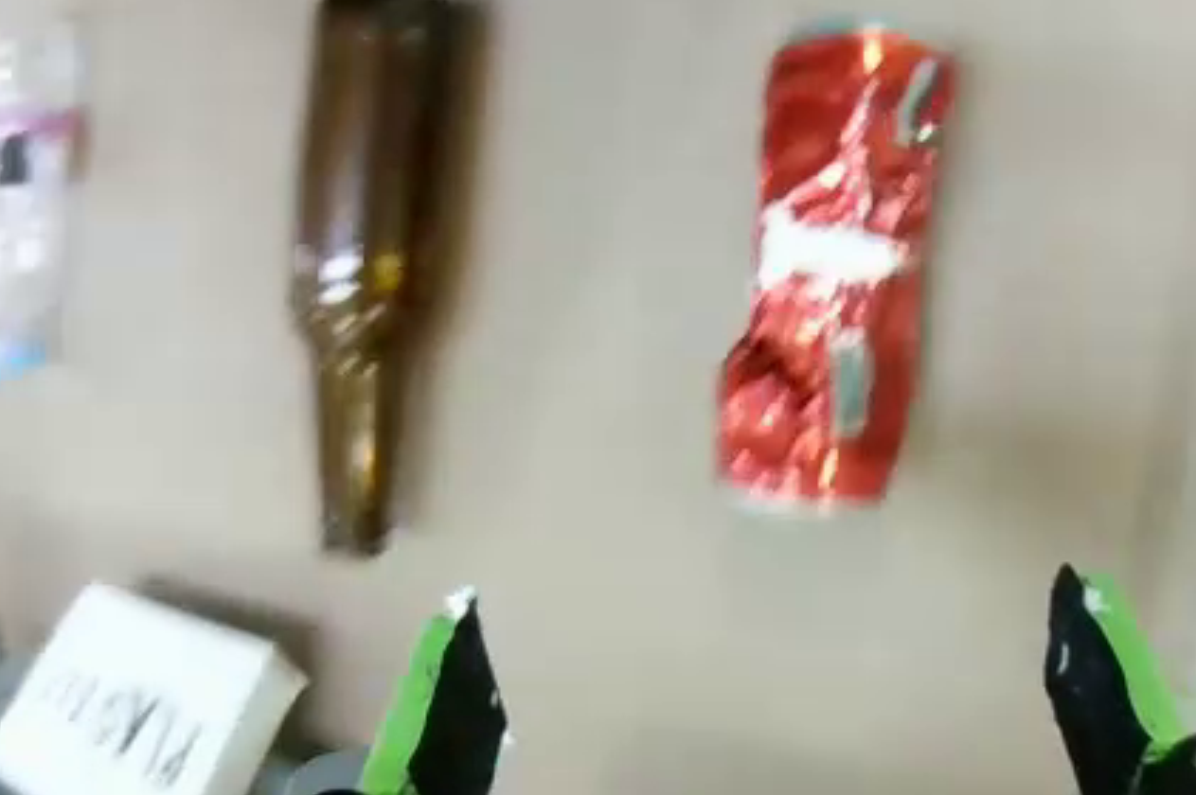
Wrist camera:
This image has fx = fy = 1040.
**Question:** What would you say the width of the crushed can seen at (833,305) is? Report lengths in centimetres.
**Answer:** About 4.6 centimetres across.

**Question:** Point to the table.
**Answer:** (561,387)

